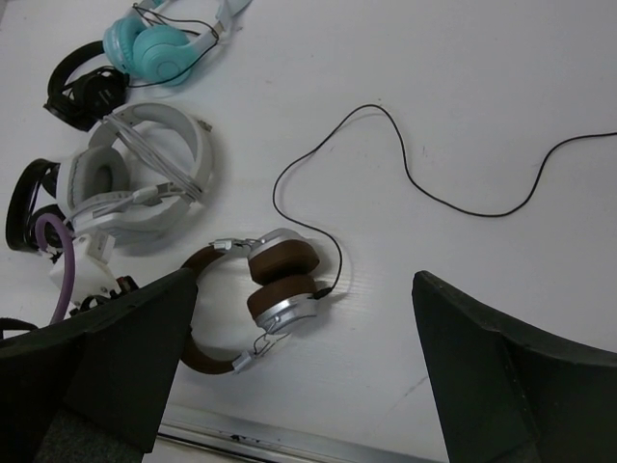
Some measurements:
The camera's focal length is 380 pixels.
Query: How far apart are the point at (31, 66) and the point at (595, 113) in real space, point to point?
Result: Somewhere around 36.2 in.
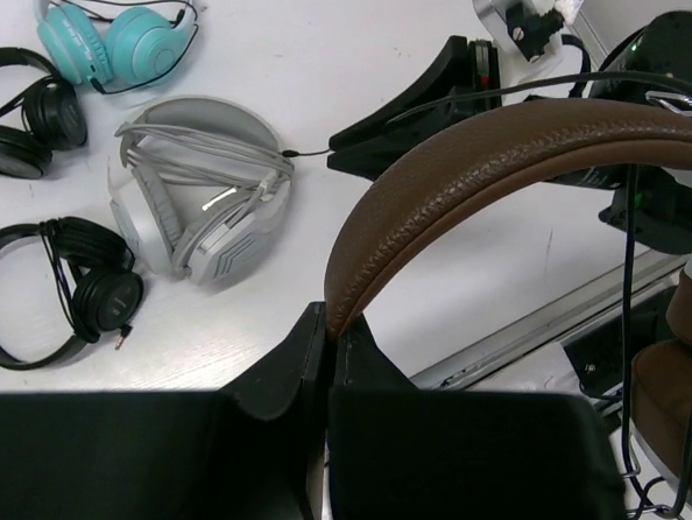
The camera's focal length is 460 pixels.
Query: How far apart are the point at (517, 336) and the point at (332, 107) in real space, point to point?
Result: Somewhere around 15.0 in.
